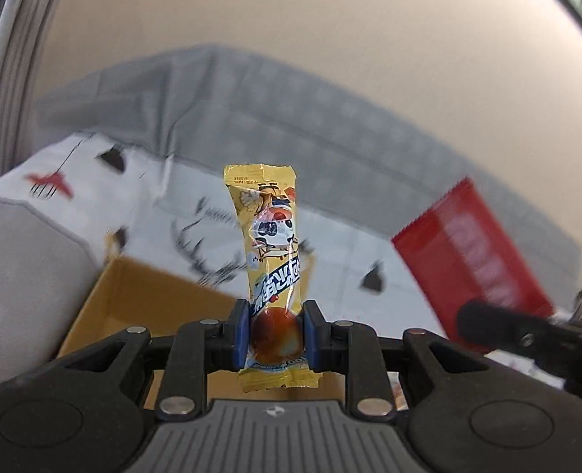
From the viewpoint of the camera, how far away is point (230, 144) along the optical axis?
0.593 meters

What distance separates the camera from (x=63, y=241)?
0.999 feet

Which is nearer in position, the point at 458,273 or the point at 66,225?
the point at 458,273

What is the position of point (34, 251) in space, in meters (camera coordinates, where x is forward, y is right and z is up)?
(0.263, -0.254, -0.017)

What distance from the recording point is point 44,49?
0.589 meters

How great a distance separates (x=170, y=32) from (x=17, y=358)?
2.321 ft

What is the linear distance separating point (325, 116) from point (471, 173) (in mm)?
397

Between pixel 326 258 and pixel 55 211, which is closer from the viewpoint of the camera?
pixel 55 211

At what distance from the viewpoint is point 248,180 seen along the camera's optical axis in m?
0.175

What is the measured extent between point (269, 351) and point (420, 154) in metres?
0.662

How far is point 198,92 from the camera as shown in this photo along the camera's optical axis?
0.563 m

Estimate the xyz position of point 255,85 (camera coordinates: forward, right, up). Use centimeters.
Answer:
(58.8, -6.5, 28.4)

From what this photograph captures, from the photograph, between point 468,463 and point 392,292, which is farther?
point 392,292

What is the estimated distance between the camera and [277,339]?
0.460ft

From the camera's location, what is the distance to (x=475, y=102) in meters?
0.734

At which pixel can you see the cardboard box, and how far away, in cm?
(138, 291), 37.9 cm

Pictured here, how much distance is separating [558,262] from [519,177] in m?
0.372

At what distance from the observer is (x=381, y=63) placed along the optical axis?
2.253 ft
